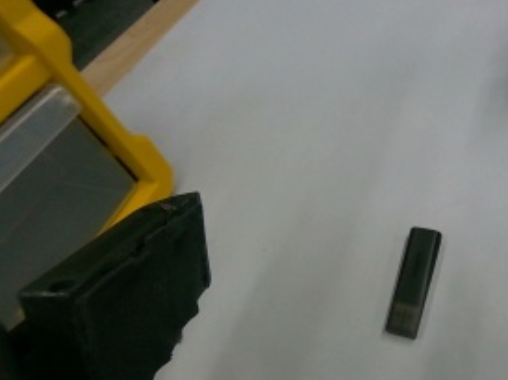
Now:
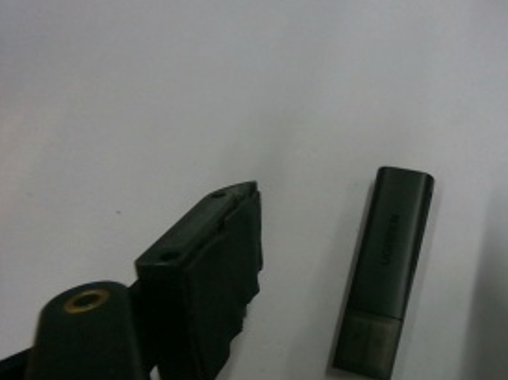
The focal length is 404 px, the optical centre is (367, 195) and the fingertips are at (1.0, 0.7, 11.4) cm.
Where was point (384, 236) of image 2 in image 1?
[413, 263]
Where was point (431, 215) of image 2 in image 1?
[440, 255]
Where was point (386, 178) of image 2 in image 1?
[415, 233]
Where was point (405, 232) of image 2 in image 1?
[425, 261]
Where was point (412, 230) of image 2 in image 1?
[429, 260]
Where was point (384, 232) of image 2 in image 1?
[414, 261]
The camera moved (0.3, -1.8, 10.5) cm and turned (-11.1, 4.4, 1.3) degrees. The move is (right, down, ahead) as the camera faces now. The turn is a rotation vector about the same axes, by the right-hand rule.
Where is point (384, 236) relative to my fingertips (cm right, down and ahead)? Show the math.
In image 1: (413, 263)
Lens distortion: small
With the camera's turn undone = (413, 263) rotated by (11.1, -4.4, -1.3) degrees = (382, 183)
Parallax in y = 183 − 236 = -53 px
Pixels from centre = 183 − 195 = -12 px
Depth = (focal length × move down − pixels from centre × move ahead) / parallax = (404 × (-1.8) − (-12) × 10.5) / (-53) = (-727.2 − (-126)) / (-53) = -601.2 / (-53) = 11.3 cm
Right of the camera = (x − centre x) × depth / focal length = (384 − 367) × 11.3 / 404 = 0.5 cm
Down from the camera = (y − centre y) × depth / focal length = (236 − 195) × 11.3 / 404 = 1.1 cm
Offset = (right, down, depth) − fingertips = (0.5, 1.1, 11.3) − (1.0, 0.7, 11.4) = (-0.5, 0.4, -0.1) cm
If I closed now, would that point be between the fingertips? yes
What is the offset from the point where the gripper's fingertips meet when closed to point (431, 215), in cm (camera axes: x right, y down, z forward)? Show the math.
In image 1: (440, 255)
Lens distortion: small
With the camera's turn undone = (440, 255) rotated by (11.1, -4.4, -1.3) degrees = (408, 175)
Parallax in y = 175 − 215 = -40 px
Pixels from centre = 175 − 195 = -20 px
Depth = (focal length × move down − pixels from centre × move ahead) / parallax = (404 × (-1.8) − (-20) × 10.5) / (-40) = (-727.2 − (-210)) / (-40) = -517.2 / (-40) = 12.9 cm
Right of the camera = (x − centre x) × depth / focal length = (431 − 367) × 12.9 / 404 = 2.0 cm
Down from the camera = (y − centre y) × depth / focal length = (215 − 195) × 12.9 / 404 = 0.6 cm
Offset = (right, down, depth) − fingertips = (2.0, 0.6, 12.9) − (1.0, 0.7, 11.4) = (1.0, -0.1, 1.5) cm
If I closed now, would that point be between the fingertips? no
